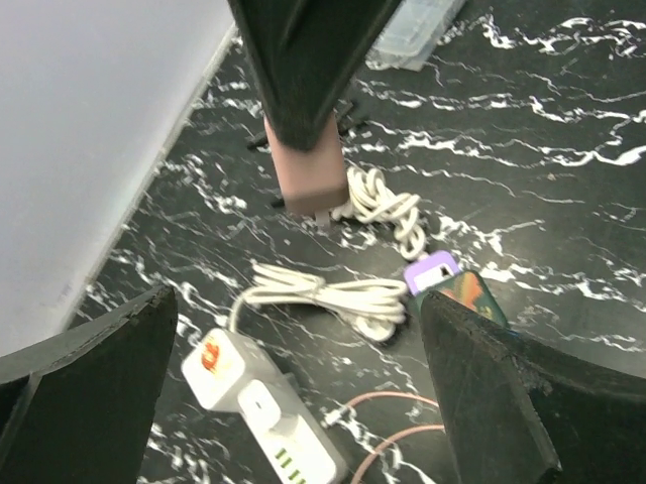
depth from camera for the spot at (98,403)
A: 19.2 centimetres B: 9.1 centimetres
B: 9.1 centimetres
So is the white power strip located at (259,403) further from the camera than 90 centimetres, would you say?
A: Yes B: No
B: No
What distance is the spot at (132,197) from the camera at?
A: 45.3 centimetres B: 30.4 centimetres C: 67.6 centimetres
C: 67.6 centimetres
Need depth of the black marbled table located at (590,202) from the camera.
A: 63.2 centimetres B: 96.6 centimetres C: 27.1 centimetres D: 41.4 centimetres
D: 41.4 centimetres
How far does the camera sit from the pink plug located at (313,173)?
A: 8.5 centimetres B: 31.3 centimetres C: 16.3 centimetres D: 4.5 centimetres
C: 16.3 centimetres
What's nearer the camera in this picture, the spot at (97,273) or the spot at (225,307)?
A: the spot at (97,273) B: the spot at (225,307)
B: the spot at (225,307)
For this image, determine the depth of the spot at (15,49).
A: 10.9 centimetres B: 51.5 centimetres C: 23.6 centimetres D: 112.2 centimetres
B: 51.5 centimetres
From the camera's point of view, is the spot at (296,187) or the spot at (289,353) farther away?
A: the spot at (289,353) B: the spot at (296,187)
A: the spot at (289,353)
